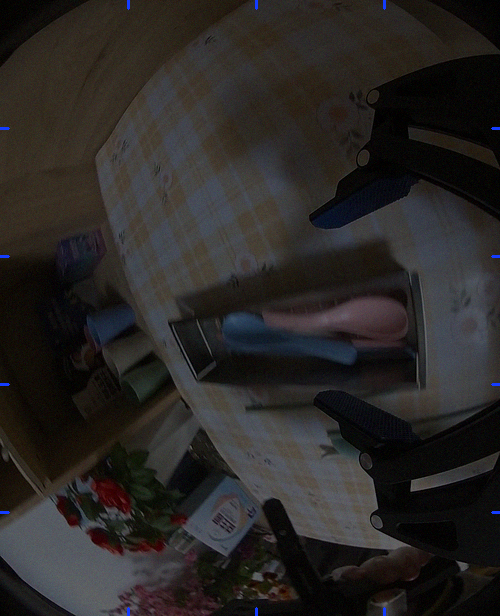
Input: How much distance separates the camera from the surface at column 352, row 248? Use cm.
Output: 18 cm
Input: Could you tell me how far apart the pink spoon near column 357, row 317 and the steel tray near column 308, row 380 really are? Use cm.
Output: 8 cm
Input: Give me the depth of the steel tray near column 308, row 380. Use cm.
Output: 22 cm
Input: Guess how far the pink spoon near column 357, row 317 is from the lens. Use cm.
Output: 19 cm
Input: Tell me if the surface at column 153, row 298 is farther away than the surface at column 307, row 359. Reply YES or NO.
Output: YES
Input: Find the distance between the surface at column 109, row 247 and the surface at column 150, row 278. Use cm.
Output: 21 cm
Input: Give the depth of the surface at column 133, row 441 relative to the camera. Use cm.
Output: 35 cm
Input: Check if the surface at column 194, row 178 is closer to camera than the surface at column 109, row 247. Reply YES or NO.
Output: YES
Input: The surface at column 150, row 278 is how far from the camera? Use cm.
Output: 36 cm
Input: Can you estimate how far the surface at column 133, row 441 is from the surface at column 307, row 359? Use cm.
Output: 36 cm
